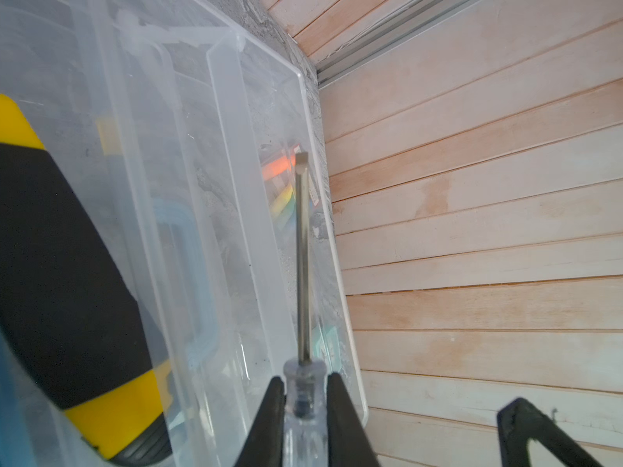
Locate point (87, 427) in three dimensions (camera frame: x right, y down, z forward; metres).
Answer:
(-0.079, 0.064, 0.088)

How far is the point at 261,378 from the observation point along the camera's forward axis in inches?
10.81

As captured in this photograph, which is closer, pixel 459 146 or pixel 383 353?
pixel 459 146

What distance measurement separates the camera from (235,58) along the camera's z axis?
0.135 metres

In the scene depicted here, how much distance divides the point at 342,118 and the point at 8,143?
55.1cm

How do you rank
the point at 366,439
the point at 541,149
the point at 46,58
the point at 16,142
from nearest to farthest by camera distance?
the point at 366,439 → the point at 16,142 → the point at 46,58 → the point at 541,149

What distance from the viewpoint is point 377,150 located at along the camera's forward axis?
0.528 metres

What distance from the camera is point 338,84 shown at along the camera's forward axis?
1.892ft

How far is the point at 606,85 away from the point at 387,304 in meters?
0.426

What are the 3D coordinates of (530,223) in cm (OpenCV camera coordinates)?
(32.9, -1.3, 40.5)

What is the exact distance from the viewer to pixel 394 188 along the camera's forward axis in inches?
20.02

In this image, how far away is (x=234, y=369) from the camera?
0.815 ft

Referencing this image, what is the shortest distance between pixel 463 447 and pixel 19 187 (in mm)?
600

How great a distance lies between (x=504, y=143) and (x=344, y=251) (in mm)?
319

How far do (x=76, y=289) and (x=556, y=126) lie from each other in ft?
1.839

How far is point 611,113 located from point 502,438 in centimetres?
47.0

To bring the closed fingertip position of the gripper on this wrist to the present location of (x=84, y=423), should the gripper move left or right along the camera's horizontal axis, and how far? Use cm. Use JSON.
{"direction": "left", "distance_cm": 7.6}

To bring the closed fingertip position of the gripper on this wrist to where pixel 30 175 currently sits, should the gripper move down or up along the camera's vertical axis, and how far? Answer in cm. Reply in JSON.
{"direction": "up", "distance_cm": 7.2}

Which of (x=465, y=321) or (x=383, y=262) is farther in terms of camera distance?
(x=383, y=262)

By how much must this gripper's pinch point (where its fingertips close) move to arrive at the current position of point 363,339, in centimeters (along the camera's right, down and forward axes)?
(10.6, 14.5, 43.1)

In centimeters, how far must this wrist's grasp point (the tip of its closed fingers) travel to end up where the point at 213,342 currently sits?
17.0

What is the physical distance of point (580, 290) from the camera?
0.374 meters

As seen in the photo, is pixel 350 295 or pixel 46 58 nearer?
pixel 46 58

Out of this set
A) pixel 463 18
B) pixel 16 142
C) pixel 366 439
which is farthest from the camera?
pixel 463 18

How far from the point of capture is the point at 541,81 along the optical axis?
1.334ft

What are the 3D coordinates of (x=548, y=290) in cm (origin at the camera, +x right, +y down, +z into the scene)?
(34.6, 7.8, 39.1)

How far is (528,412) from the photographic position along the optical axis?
11.5 centimetres
